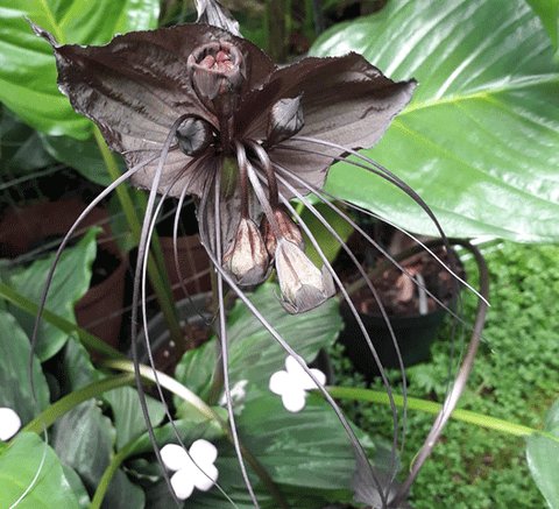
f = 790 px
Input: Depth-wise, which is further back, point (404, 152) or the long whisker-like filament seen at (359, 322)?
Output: point (404, 152)
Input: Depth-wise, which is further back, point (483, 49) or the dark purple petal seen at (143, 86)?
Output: point (483, 49)
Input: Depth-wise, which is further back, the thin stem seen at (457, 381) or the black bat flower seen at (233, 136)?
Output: the thin stem
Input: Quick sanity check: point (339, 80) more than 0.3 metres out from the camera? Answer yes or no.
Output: yes
